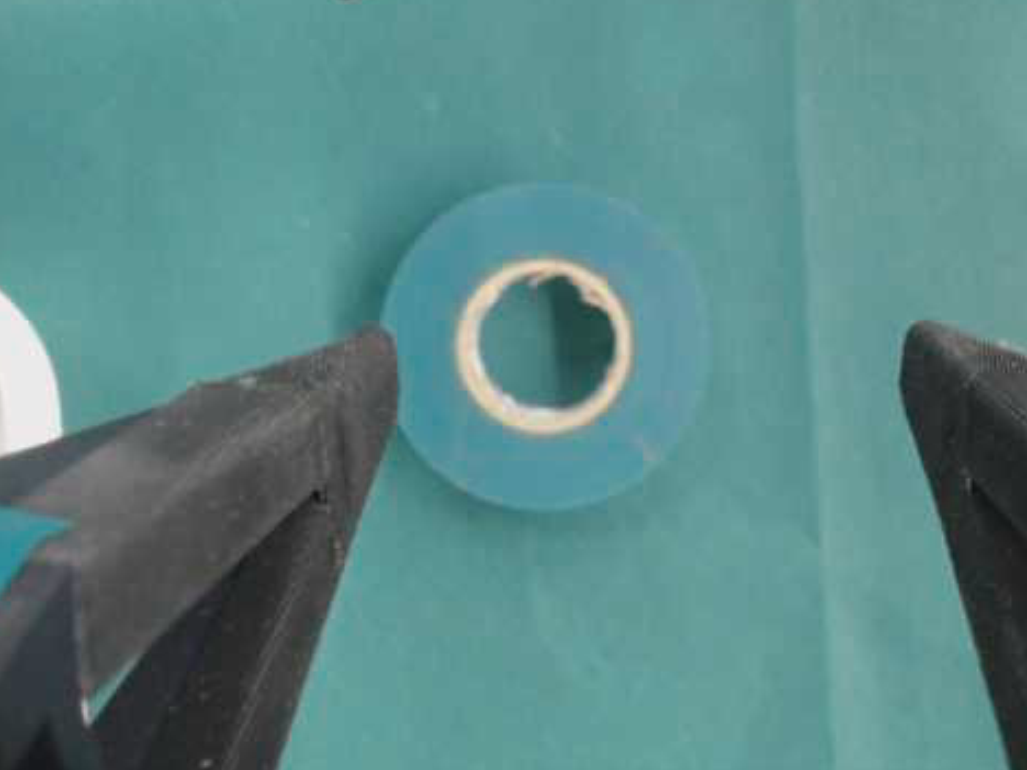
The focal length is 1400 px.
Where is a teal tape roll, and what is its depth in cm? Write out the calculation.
Position in the image: (527, 457)
Opposite edges: (524, 184), (574, 505)
Apparent size = sqrt((574 - 524)**2 + (505 - 184)**2) = 325 px
Real size ~ 7.2 cm
Depth = focal length * real size / apparent size = 1400 * 7.2 / 325 = 31.0 cm
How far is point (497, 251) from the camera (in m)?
0.31
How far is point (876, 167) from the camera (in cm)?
32.5
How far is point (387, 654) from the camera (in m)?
0.33
